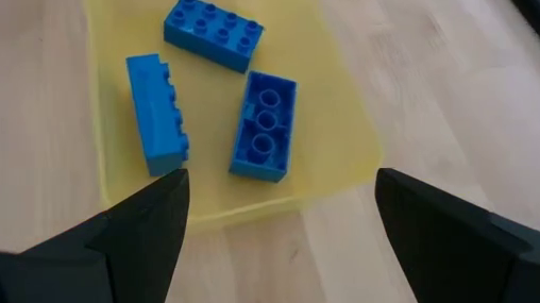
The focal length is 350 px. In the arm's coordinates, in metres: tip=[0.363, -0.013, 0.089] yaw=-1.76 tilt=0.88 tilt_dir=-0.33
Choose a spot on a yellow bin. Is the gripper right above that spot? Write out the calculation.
Yellow bin: pixel (332, 105)
Spot straight below the gripper: (237, 239)
Error right in the picture ≈ 0.068 m
Error up in the picture ≈ 0.097 m
Picture right, in the arm's axes = (cos(yaw), sin(yaw)) = (cos(-1.76), sin(-1.76)) = (-0.188, -0.982)
Picture up, in the arm's axes = (-sin(yaw), cos(yaw)) = (0.982, -0.188)
Move = error right × picture right + error up × picture up = 0.068 × (-0.188, -0.982) + 0.097 × (0.982, -0.188) = (0.082, -0.085) m
New position = tip + move = (0.363, -0.013) + (0.082, -0.085) = (0.445, -0.098) m
Distance to move = √(0.082² + (-0.085)²) = 0.118 m
Lined up (within 0.02 m)? 0.118 ≥ 0.02, so no
